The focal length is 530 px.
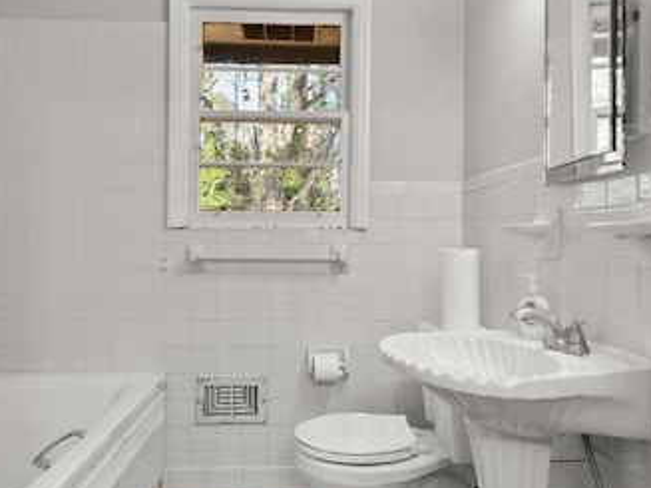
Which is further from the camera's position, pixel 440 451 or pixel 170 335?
pixel 170 335

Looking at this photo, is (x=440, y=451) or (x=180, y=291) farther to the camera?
(x=180, y=291)

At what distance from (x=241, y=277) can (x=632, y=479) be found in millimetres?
1566

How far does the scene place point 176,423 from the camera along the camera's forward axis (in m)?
2.23

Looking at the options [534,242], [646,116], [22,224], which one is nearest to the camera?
[646,116]

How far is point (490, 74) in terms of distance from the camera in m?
2.08

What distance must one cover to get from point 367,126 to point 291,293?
0.80 m

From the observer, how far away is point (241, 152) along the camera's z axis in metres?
2.39

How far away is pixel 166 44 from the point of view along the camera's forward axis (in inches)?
90.6

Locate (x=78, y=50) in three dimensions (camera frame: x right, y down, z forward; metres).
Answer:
(-1.07, -0.82, 2.27)

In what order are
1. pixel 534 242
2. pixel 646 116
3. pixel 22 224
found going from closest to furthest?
pixel 646 116 → pixel 534 242 → pixel 22 224

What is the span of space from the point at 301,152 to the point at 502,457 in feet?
5.28

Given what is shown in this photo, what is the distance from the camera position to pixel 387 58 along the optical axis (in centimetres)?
239

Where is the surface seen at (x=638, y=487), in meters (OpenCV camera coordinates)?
(0.66, 0.52, 1.15)

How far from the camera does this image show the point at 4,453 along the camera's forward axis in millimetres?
1983

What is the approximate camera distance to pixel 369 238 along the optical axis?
2.36 metres

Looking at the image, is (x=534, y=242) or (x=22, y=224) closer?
(x=534, y=242)

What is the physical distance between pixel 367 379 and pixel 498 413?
1267 mm

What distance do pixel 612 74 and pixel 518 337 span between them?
0.71 metres

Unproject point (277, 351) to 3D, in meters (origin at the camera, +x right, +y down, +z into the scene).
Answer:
(-0.22, 0.47, 2.29)

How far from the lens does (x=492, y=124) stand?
2051mm

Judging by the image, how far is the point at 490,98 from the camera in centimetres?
207

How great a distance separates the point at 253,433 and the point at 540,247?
1403mm
